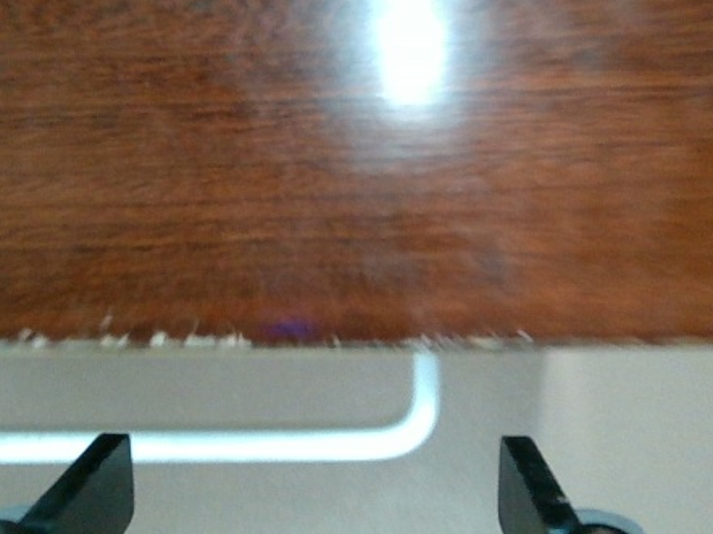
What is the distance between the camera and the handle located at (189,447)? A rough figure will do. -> 13 inches
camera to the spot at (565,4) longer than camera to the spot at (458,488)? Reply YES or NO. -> NO
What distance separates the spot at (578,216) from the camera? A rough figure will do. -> 5 inches
